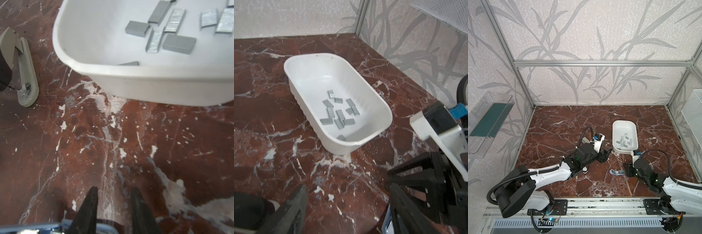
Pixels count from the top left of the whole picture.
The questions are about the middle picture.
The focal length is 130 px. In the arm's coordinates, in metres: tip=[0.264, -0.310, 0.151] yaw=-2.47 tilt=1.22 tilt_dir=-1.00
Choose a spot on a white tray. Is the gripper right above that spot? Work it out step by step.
White tray: pixel (287, 67)
Spot straight below the gripper: (320, 219)
Error right in the picture ~ -0.109 m
Error up in the picture ~ 0.232 m
Picture right, in the arm's axes = (cos(yaw), sin(yaw)) = (cos(-2.47), sin(-2.47)) = (-0.783, -0.622)
Picture up, in the arm's axes = (-sin(yaw), cos(yaw)) = (0.622, -0.783)
Move = error right * picture right + error up * picture up = -0.109 * (-0.783, -0.622) + 0.232 * (0.622, -0.783) = (0.230, -0.114) m
Target = tip + move = (0.264, -0.310) + (0.230, -0.114) = (0.494, -0.424) m
Length of the move = sqrt(0.230**2 + (-0.114)**2) = 0.257 m
Lined up (within 0.02 m)? 0.257 >= 0.02, so no
